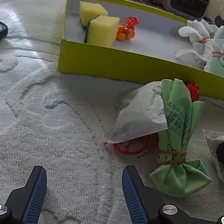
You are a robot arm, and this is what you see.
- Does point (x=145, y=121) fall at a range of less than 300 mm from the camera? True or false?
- True.
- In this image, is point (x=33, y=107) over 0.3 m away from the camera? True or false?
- False.
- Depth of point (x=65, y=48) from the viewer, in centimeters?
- 15.9 cm.
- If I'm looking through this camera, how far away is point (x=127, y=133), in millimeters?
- 142 mm.
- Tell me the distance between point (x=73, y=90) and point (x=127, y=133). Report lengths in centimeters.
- 6.6 cm.
